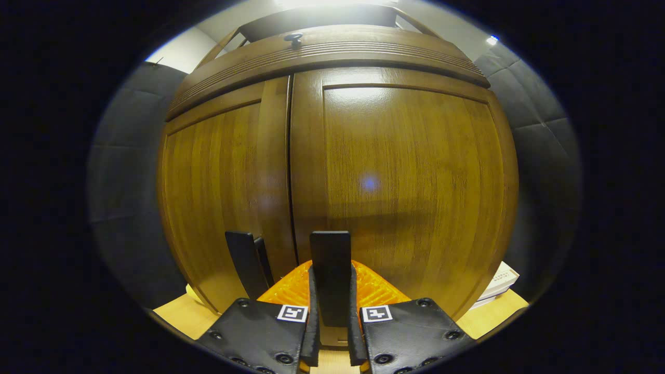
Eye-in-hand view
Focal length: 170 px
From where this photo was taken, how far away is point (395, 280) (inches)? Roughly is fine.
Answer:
6 inches.
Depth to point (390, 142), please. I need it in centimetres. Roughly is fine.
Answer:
Its depth is about 13 centimetres.
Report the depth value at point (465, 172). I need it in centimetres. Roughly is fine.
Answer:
Looks like 12 centimetres.
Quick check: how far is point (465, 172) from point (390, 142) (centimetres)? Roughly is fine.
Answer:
8 centimetres
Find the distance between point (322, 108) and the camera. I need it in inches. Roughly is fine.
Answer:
That's 5 inches.
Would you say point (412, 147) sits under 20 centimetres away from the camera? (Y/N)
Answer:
Y
